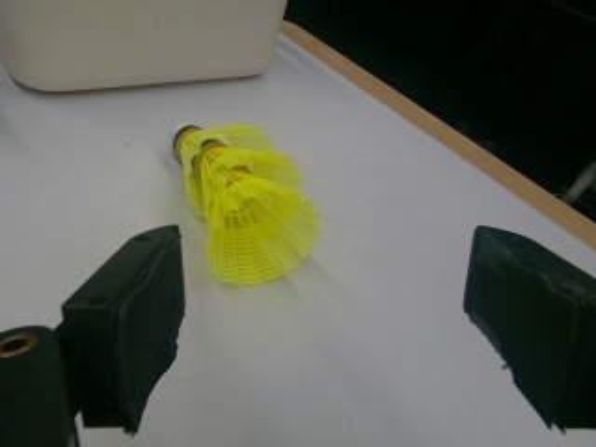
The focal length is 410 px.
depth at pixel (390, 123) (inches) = 16.9
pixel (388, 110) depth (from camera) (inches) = 17.8
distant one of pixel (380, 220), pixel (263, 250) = pixel (380, 220)
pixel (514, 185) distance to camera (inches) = 17.1
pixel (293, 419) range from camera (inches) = 7.2
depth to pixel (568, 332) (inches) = 2.6
